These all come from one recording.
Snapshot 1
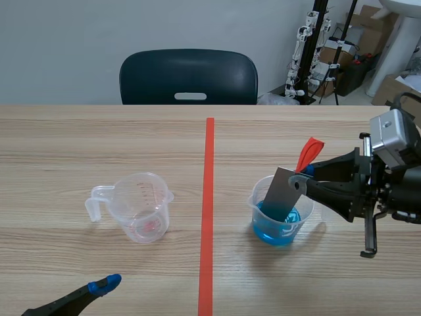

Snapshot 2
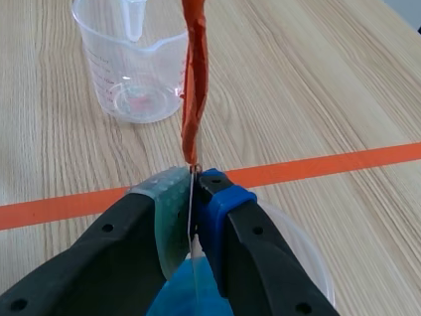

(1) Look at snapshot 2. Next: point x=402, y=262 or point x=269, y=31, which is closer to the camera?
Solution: point x=402, y=262
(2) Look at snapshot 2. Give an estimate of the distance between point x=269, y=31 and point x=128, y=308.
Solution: 43.1 centimetres
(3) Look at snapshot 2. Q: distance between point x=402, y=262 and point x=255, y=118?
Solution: 17.4 centimetres
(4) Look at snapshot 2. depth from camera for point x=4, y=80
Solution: 36.4 centimetres
